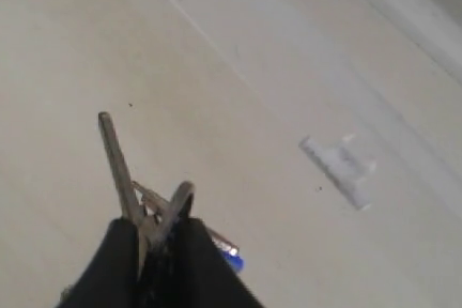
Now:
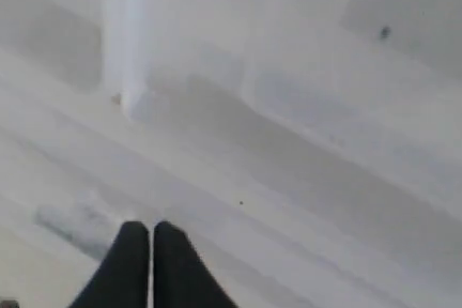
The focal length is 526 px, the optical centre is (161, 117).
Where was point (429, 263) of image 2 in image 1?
out of view
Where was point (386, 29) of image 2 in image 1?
out of view
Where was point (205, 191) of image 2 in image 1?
out of view
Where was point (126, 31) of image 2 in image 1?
out of view
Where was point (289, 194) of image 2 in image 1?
out of view
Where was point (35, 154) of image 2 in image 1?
out of view
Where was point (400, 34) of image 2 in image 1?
out of view
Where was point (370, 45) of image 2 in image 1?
out of view
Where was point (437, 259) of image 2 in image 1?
out of view
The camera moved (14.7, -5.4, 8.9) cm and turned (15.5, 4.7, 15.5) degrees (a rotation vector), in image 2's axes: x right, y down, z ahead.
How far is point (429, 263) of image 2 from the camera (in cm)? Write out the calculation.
Match in image 1: out of view, so can't triangulate
Estimated depth ≈ 25.1 cm
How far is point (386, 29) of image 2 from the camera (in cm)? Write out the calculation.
Match in image 1: out of view, so can't triangulate
Estimated depth ≈ 31.6 cm
